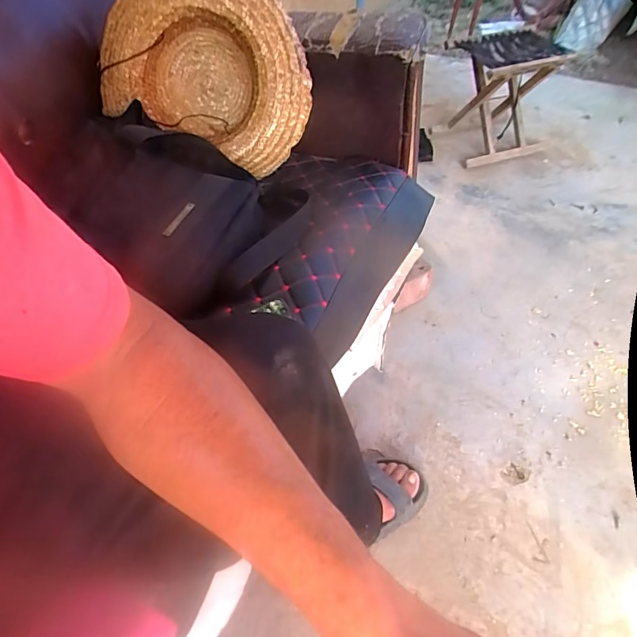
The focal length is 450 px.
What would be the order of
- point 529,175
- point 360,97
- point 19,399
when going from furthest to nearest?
point 529,175 > point 360,97 > point 19,399

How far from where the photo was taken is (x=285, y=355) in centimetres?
36.2

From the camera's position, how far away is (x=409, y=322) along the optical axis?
1037mm

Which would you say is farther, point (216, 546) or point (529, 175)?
point (529, 175)

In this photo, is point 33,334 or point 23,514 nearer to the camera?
point 33,334

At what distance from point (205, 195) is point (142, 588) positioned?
521 mm

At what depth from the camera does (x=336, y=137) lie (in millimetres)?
888

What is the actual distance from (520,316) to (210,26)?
2.778ft

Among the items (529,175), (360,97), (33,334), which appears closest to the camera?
(33,334)

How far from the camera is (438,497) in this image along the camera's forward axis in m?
0.789

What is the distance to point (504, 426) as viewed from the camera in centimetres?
86.9

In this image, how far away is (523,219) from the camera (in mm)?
1258

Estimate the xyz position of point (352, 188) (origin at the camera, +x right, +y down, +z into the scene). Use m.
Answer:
(0.060, -0.226, 0.787)

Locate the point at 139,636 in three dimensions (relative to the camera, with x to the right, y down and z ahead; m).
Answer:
(-0.153, 0.272, 0.387)

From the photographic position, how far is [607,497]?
30.82 inches

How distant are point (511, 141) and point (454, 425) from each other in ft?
3.419

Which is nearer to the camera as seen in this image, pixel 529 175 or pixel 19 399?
pixel 19 399

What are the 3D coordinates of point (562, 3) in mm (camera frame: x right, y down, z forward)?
(1131, -1462, 2096)

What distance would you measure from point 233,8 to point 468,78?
1.467 metres

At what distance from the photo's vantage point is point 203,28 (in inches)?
30.09

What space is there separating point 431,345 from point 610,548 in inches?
18.37

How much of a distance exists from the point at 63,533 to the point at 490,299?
0.953 meters

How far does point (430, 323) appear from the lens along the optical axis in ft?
3.403
